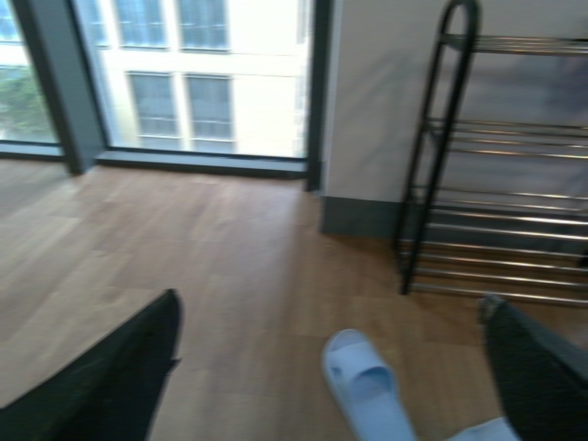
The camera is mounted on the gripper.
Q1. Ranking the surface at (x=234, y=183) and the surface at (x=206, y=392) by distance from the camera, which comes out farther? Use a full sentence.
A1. Of the surface at (x=234, y=183) and the surface at (x=206, y=392), the one farther from the camera is the surface at (x=234, y=183).

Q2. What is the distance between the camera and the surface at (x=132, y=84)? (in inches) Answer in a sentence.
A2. The distance from the camera to the surface at (x=132, y=84) comes out to 57.0 in.

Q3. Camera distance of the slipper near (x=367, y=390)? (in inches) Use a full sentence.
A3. In this image, the depth of the slipper near (x=367, y=390) is roughly 22.8 in.

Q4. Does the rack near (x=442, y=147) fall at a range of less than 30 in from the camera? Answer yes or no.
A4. Yes.

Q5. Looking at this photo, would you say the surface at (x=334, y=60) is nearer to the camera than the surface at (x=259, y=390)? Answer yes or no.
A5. No.

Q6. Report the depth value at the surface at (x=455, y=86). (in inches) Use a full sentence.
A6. The surface at (x=455, y=86) lies at roughly 20.6 in from the camera.

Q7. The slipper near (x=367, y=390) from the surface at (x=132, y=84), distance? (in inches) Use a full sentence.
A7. The distance from the slipper near (x=367, y=390) to the surface at (x=132, y=84) is 55.8 in.

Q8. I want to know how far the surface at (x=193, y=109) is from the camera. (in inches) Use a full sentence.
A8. The z-distance from the camera to the surface at (x=193, y=109) is 58.4 in.

